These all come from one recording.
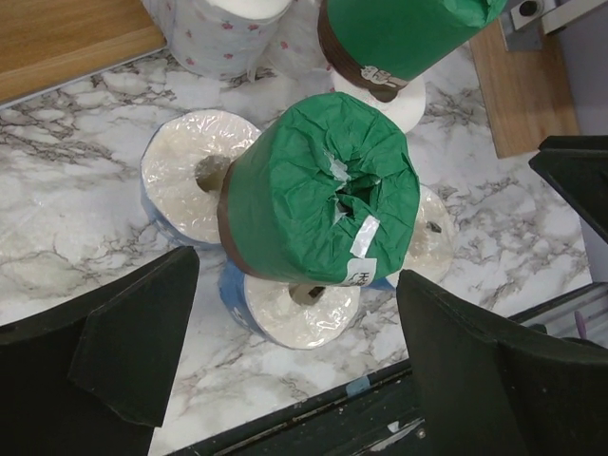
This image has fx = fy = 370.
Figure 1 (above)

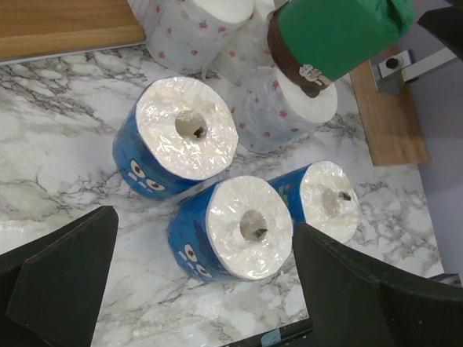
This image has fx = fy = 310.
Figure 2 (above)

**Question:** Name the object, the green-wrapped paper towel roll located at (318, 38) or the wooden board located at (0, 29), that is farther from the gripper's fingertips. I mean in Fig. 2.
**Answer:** wooden board

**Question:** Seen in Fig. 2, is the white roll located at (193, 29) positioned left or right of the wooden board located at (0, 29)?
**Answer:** right

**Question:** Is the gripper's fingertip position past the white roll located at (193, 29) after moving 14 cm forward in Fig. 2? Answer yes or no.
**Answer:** No

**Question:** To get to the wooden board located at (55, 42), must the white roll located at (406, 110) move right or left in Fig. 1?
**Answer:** left

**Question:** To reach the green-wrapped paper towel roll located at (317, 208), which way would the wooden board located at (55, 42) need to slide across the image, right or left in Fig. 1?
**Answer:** right

